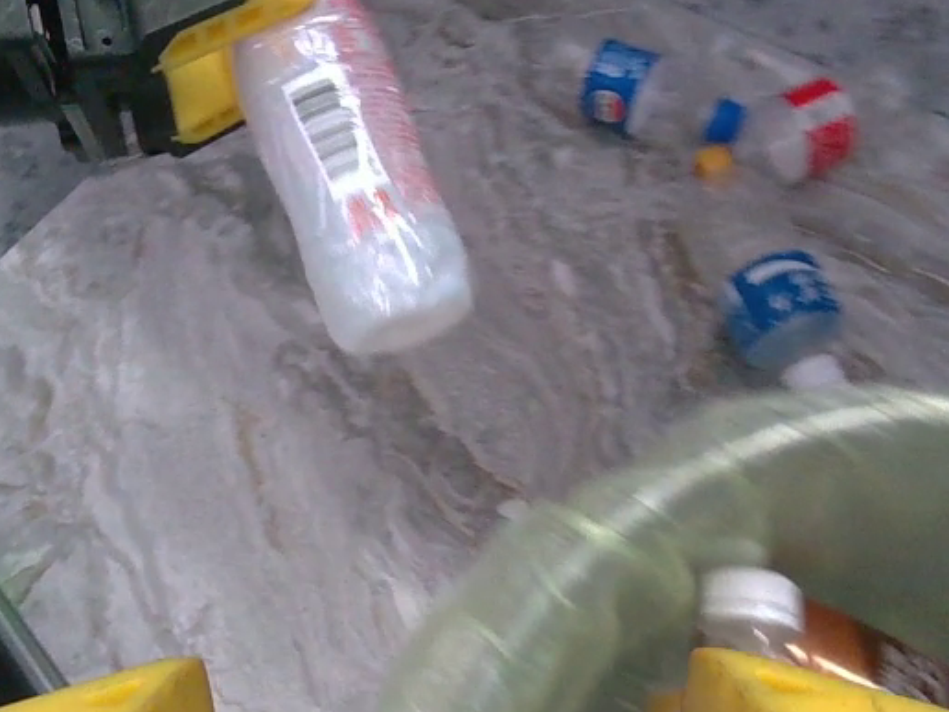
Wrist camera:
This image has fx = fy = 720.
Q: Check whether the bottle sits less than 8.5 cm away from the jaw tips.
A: no
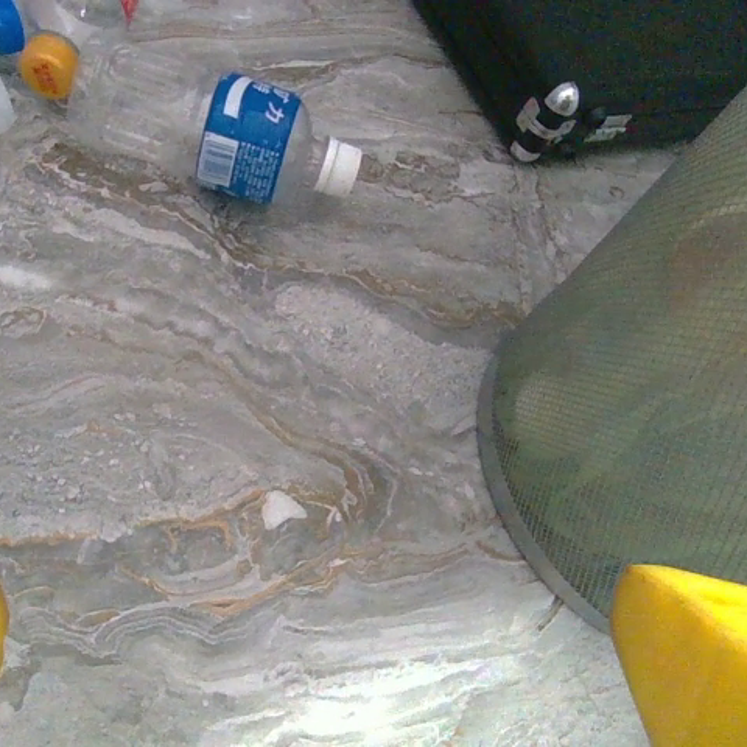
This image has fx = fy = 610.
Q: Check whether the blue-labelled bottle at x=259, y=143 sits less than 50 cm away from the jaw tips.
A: yes
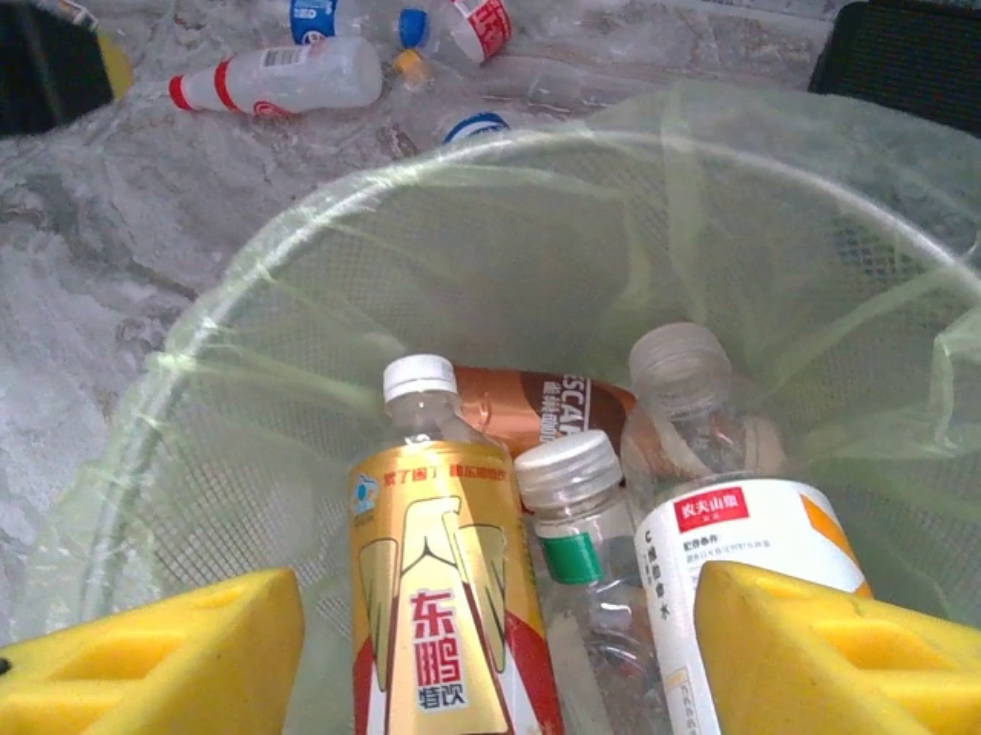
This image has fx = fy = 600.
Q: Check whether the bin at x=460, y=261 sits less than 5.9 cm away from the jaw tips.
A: no
